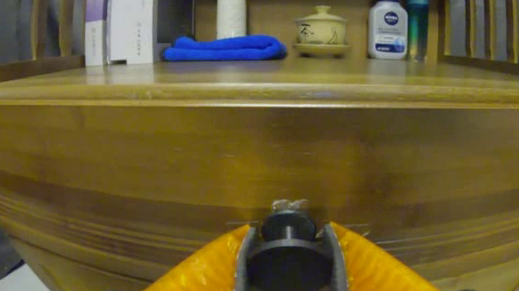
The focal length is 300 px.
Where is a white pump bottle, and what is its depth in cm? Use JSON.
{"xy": [387, 23], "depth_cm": 43.4}
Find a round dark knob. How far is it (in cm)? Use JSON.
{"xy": [288, 253], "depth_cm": 10.2}
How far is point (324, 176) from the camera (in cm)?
13.3
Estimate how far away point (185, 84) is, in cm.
13.7
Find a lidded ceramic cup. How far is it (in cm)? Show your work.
Pixel: (321, 30)
Edges: (296, 30), (345, 32)
Span in pixels = sqrt((345 - 296)^2 + (32 - 30)^2) = 49 px
Actual span: about 6.9 cm
Distance = focal length * actual span / span in pixels = 300 * 6.9 / 49 = 42.2 cm
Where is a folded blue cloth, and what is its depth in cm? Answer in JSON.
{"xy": [224, 48], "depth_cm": 33.3}
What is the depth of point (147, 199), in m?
0.136
